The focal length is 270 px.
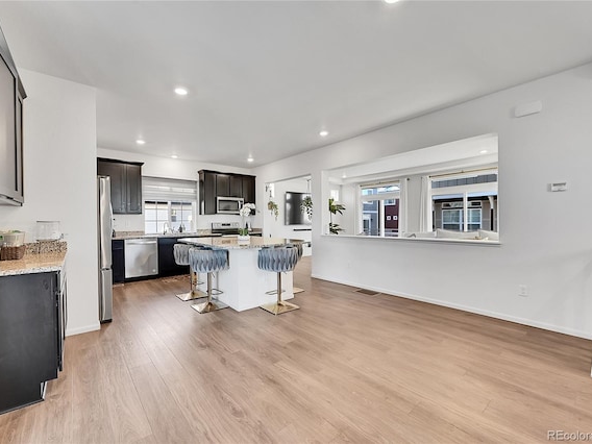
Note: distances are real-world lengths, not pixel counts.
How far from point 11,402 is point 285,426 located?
1.78 m

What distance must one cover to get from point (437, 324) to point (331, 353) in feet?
4.90

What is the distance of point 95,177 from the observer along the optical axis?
297cm

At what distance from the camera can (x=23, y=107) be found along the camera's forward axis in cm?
255

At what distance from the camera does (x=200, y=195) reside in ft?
22.3

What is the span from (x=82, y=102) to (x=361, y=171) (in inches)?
242

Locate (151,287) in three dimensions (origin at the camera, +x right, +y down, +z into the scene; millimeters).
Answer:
(-2709, 1215, 4985)

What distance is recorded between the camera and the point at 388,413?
69.9 inches

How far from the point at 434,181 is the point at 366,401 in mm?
6436

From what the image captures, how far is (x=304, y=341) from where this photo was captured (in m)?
2.78

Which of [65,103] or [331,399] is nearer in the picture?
[331,399]

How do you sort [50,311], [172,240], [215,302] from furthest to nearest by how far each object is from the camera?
[172,240] → [215,302] → [50,311]

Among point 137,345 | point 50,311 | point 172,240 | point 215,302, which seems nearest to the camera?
point 50,311

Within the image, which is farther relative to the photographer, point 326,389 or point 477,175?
point 477,175

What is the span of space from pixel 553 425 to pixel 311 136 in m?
4.40

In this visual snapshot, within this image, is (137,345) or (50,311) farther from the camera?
(137,345)

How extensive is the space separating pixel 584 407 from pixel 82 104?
196 inches

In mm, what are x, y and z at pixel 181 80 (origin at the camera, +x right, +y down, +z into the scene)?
(-1222, -1504, 2857)

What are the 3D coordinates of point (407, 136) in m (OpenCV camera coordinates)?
(1.65, -1.29, 4.22)

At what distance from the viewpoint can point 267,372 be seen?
2198mm

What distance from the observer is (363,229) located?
900 cm

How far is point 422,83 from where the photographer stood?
10.2 ft

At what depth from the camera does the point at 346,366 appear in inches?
91.5
